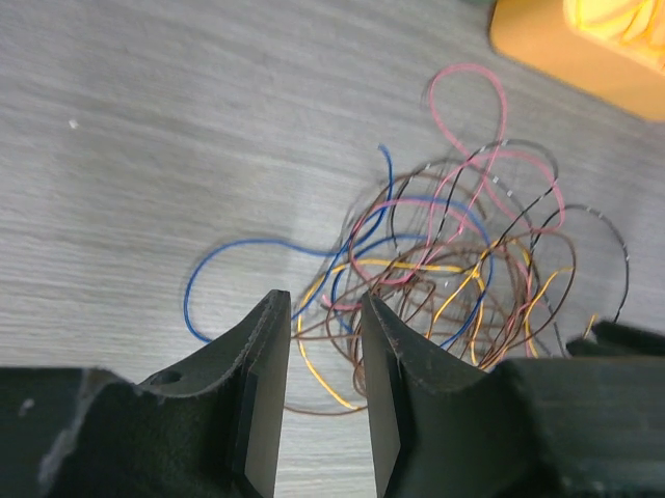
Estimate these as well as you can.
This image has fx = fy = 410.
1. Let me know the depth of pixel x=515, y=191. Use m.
0.290
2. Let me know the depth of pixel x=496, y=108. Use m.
0.270
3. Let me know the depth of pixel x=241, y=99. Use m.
0.214
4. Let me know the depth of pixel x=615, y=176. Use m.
0.322
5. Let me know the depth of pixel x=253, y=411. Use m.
0.075
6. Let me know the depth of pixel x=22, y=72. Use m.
0.180
